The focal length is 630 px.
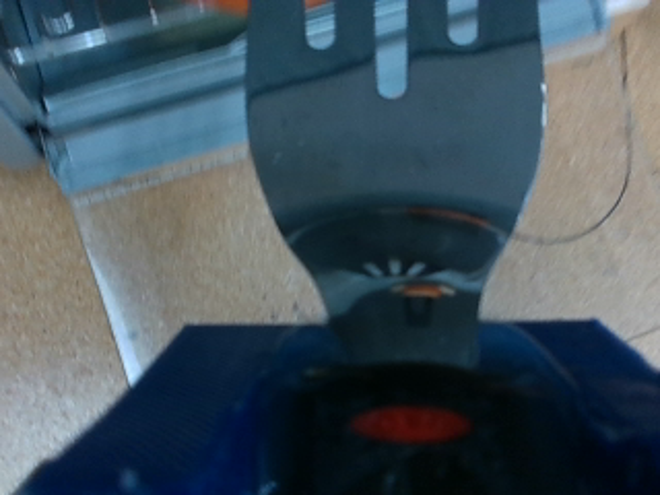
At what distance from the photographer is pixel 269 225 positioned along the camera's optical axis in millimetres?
360

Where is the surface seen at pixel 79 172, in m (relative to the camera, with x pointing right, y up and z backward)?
(-0.116, 0.033, -0.282)

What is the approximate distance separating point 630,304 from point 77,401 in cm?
31.8

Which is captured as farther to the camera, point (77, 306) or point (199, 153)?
point (77, 306)

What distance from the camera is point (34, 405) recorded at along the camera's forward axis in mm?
330

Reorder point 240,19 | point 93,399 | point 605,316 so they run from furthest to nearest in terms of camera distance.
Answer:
point 605,316, point 93,399, point 240,19

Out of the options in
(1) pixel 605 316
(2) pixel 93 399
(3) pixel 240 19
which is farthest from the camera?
(1) pixel 605 316

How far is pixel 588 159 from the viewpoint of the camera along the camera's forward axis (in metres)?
0.39

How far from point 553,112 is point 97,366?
30.5 cm

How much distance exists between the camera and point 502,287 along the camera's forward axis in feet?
1.22

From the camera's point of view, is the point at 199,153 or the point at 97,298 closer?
the point at 199,153

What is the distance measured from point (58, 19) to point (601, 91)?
1.043ft

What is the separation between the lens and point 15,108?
247 millimetres

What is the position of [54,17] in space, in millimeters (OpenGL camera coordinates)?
(-103, 83, -230)

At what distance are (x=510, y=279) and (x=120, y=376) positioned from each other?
22.6 centimetres

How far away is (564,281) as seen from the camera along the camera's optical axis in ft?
1.24

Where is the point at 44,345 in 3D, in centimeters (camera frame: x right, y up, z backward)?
(-15.6, -5.2, -33.5)

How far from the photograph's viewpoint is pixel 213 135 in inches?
11.57

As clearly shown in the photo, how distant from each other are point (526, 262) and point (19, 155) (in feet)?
0.90

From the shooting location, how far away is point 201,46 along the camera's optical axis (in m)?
0.28

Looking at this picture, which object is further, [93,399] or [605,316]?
[605,316]

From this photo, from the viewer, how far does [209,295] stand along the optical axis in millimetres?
349

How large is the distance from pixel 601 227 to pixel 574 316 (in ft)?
0.19
